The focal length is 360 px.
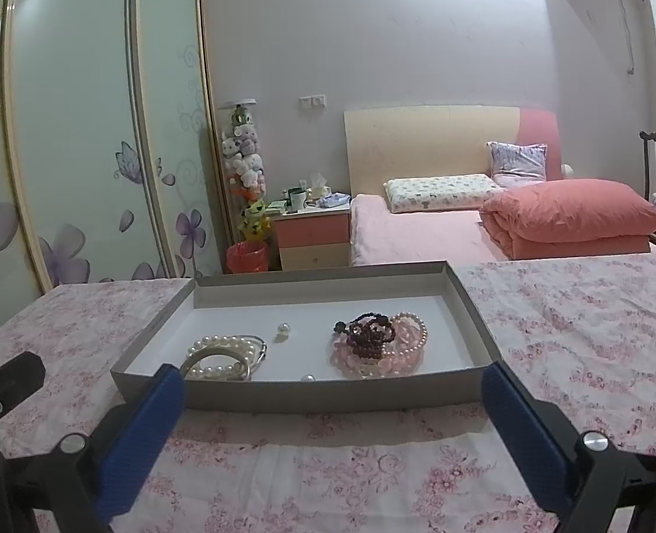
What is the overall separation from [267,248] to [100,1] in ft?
5.548

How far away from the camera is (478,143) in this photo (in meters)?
2.084

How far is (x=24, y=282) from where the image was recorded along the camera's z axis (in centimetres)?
76.1

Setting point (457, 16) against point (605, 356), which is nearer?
point (605, 356)

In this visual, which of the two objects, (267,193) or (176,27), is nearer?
(176,27)

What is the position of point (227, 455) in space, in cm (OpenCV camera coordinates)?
(-7.2, 13.3, 22.3)

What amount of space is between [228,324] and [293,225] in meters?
1.736

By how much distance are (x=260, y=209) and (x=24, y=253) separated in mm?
1566

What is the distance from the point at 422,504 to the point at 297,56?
241.6 centimetres

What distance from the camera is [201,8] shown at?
6.297 ft

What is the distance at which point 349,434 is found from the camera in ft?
0.772

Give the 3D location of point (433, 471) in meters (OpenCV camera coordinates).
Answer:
(0.066, 0.130, 0.195)

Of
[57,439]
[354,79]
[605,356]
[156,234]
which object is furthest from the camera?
[354,79]

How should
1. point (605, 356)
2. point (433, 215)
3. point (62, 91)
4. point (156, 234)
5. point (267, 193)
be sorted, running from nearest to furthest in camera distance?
1. point (605, 356)
2. point (62, 91)
3. point (156, 234)
4. point (433, 215)
5. point (267, 193)

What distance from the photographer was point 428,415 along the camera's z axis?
0.242m

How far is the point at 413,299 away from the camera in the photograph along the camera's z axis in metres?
0.409

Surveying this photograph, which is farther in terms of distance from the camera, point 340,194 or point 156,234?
point 340,194

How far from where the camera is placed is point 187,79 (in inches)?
72.97

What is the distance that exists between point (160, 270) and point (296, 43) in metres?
1.636

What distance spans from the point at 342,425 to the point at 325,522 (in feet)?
0.268

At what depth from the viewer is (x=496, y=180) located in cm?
198.3

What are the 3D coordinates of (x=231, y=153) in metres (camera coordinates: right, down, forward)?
(-0.603, -0.699, 2.107)

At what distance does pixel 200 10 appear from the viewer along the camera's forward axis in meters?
1.896
